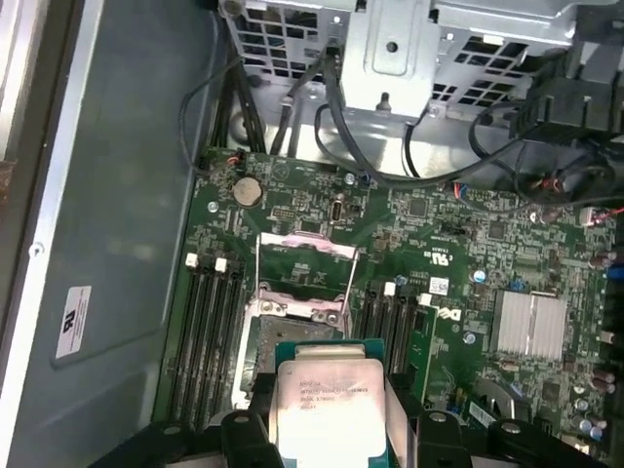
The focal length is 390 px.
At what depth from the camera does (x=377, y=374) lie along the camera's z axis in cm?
15.6

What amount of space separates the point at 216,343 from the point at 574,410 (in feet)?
0.831

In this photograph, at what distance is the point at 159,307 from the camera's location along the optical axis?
260 millimetres

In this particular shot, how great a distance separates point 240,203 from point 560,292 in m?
0.234

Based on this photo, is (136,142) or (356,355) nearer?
(356,355)

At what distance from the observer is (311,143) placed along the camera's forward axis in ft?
0.974

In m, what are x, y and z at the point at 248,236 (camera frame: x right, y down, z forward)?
(-0.044, -0.001, 0.278)

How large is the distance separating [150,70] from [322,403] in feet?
0.590

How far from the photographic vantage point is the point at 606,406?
0.865 feet

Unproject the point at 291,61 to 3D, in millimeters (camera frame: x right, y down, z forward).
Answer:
(-13, -123, 269)

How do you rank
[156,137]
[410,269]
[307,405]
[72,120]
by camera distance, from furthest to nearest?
[410,269], [156,137], [307,405], [72,120]

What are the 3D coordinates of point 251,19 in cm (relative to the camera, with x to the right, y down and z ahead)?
(-3.5, -13.0, 22.8)

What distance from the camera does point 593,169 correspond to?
0.853 ft

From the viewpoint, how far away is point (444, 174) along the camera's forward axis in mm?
293

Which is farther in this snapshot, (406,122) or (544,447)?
(406,122)

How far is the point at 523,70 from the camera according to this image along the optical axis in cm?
23.3

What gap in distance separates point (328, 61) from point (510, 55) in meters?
0.105

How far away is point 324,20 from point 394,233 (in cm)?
14.3

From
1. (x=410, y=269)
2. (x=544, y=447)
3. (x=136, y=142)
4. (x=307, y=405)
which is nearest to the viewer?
(x=544, y=447)

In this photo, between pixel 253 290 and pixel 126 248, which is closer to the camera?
pixel 126 248

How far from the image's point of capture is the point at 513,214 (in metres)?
0.276

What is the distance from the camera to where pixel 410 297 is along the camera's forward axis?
0.875ft

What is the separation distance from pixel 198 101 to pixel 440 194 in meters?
0.183
